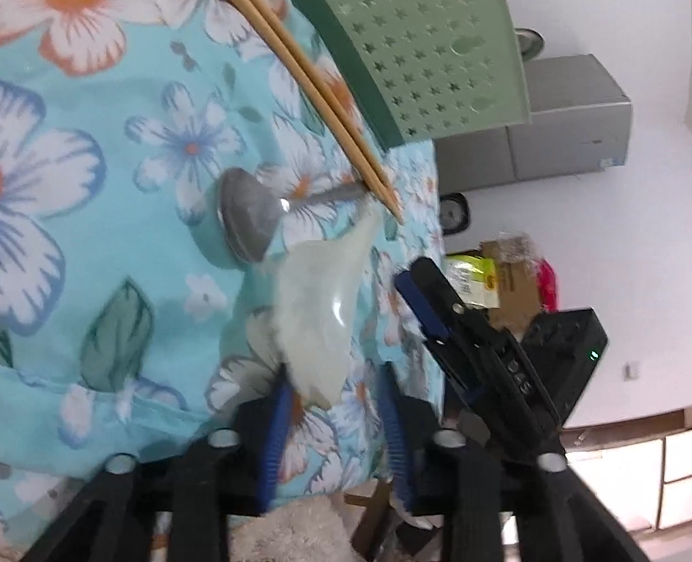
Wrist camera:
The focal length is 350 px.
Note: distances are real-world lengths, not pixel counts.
Could you work out the distance between the spot at [553, 149] and the spot at [372, 299]? about 2.274 m
Of the spot at [184, 191] and the spot at [89, 417], which is a longer way from the camera? the spot at [184, 191]
Which of these two is further from the camera: the spot at [115, 193], the spot at [553, 149]? the spot at [553, 149]
What's the depth to the spot at [602, 169]? about 1.867 m
Q: distance between the spot at [115, 193] and the spot at [89, 417]? about 0.059 m
camera to the spot at [372, 299] distance pls about 0.218 m
How far into the scene is the spot at [213, 377], counting from the camera? about 0.102 m
